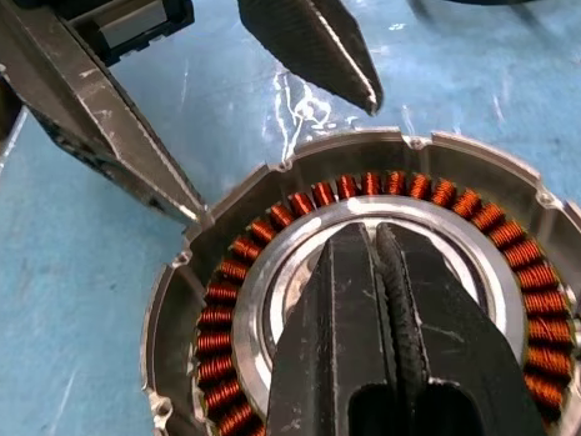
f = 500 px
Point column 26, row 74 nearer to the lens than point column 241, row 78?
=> Yes
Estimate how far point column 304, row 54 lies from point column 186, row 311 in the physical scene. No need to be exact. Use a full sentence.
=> As the crow flies, point column 186, row 311 to point column 304, row 54 is 3 inches.
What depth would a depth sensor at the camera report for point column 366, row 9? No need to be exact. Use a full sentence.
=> The image puts point column 366, row 9 at a depth of 9 inches.
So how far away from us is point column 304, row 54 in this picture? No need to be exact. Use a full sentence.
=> Seen from the camera, point column 304, row 54 lies at a depth of 5 inches.
